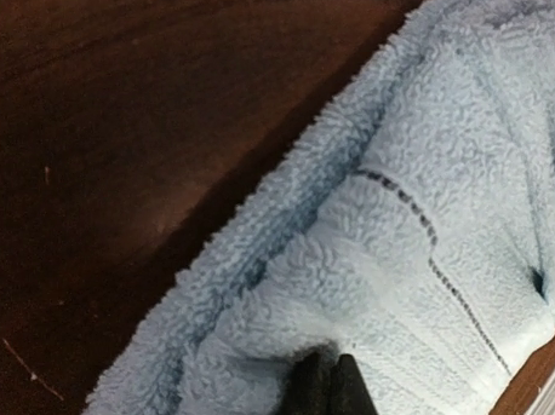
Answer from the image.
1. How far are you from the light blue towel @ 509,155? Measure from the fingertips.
7.1 centimeters
